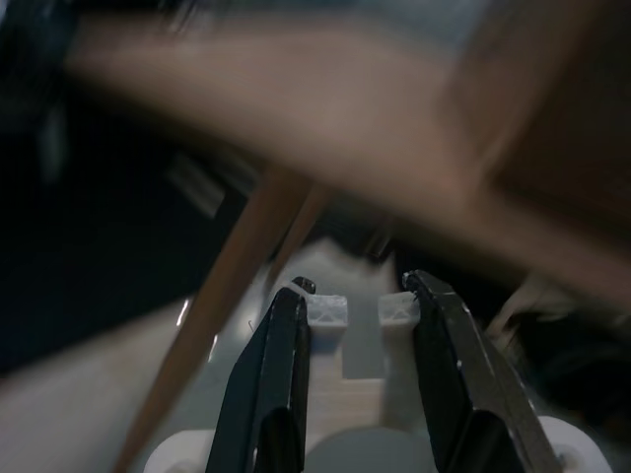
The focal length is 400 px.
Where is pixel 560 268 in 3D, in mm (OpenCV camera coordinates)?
(134, 18, 221)

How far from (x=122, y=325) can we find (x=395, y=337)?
1007 mm

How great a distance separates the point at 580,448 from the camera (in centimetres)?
7.3

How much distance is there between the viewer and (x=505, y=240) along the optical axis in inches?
8.91

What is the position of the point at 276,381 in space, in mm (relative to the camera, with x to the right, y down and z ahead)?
(-8, 26, 70)

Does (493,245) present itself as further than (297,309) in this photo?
Yes

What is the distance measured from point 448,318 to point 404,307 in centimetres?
1.8

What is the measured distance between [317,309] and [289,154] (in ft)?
0.543

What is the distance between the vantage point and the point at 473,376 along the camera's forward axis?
0.227 ft

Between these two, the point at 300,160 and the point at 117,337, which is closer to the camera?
the point at 300,160

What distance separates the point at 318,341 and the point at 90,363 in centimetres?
95.3

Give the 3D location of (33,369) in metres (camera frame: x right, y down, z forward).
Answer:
(-0.598, 0.279, 0.830)

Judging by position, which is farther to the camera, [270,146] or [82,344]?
[82,344]

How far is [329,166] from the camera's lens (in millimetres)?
244

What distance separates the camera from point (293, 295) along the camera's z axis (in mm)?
98

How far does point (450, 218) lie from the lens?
230 mm

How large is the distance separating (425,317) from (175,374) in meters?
0.470

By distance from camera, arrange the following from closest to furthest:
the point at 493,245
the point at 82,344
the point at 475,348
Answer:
the point at 475,348 → the point at 493,245 → the point at 82,344

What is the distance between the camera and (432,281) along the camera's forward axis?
3.76 inches

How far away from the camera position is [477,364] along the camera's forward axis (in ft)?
0.233

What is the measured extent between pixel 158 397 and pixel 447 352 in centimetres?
52.7

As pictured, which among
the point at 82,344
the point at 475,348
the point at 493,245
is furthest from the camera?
the point at 82,344

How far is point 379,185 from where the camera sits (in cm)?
23.8
